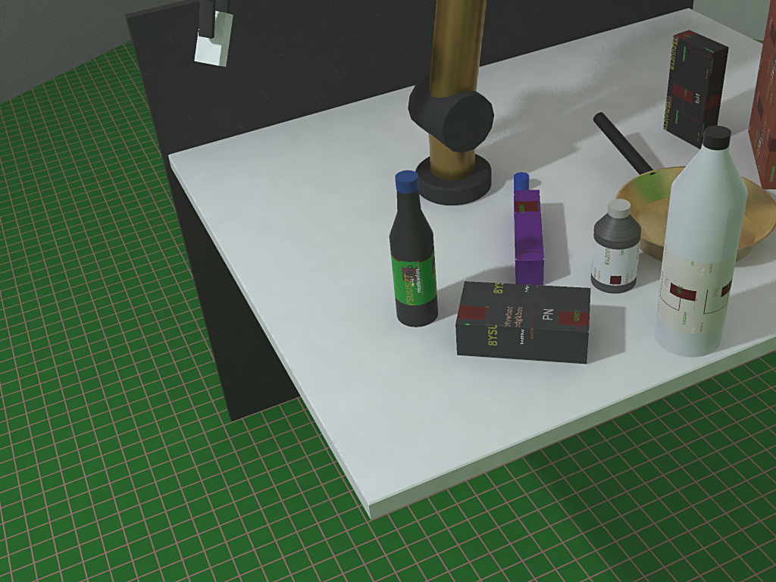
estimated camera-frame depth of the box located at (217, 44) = 127 cm.
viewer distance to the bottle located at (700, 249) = 115 cm.
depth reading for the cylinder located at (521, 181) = 159 cm.
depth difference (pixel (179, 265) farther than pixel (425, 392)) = 152 cm.
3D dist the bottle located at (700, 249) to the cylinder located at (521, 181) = 48 cm.
